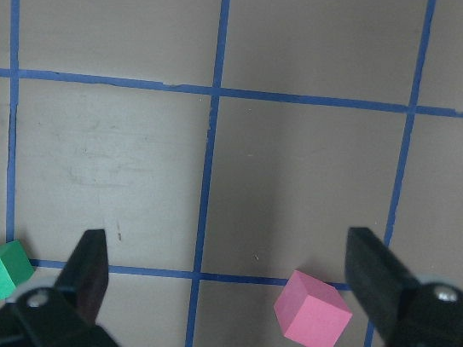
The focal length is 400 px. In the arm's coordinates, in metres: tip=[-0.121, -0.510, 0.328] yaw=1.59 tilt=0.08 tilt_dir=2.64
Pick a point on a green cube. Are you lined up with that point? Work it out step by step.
Green cube: pixel (1, 268)
Going straight down, the gripper lands at: (202, 135)
Offset right in the image ≈ -0.232 m
Offset up in the image ≈ -0.141 m
Image right, in the arm's axes = (cos(yaw), sin(yaw)) = (cos(1.59), sin(1.59)) = (-0.019, 1.000)
Image up, in the arm's axes = (-sin(yaw), cos(yaw)) = (-1.000, -0.019)
Move = offset right × image right + offset up × image up = -0.232 × (-0.019, 1.000) + (-0.141) × (-1.000, -0.019) = (0.145, -0.229) m
New position = tip + move = (-0.121, -0.510) + (0.145, -0.229) = (0.024, -0.739) m
Distance to move = √(0.145² + (-0.229)²) = 0.271 m
Lined up (within 0.02 m)? 0.271 ≥ 0.02, so no
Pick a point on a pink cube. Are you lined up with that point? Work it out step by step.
Pink cube: pixel (314, 315)
Going straight down, the gripper lands at: (202, 135)
Offset right in the image ≈ 0.125 m
Offset up in the image ≈ -0.206 m
Image right, in the arm's axes = (cos(yaw), sin(yaw)) = (cos(1.59), sin(1.59)) = (-0.019, 1.000)
Image up, in the arm's axes = (-sin(yaw), cos(yaw)) = (-1.000, -0.019)
Move = offset right × image right + offset up × image up = 0.125 × (-0.019, 1.000) + (-0.206) × (-1.000, -0.019) = (0.204, 0.129) m
New position = tip + move = (-0.121, -0.510) + (0.204, 0.129) = (0.083, -0.381) m
Distance to move = √(0.204² + 0.129²) = 0.241 m
Lined up (within 0.02 m)? 0.241 ≥ 0.02, so no
